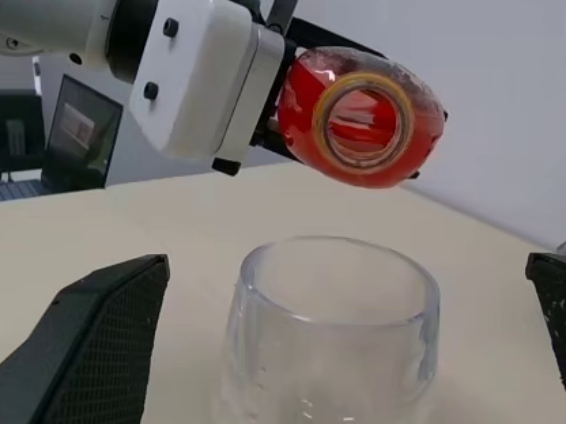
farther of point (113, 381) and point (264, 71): point (264, 71)
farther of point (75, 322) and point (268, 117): point (268, 117)
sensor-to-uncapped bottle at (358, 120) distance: 177 millimeters
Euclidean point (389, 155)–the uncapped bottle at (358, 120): 17 millimeters
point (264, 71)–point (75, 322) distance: 132 millimeters
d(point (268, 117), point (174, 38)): 42 millimeters
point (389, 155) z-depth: 182 millimeters
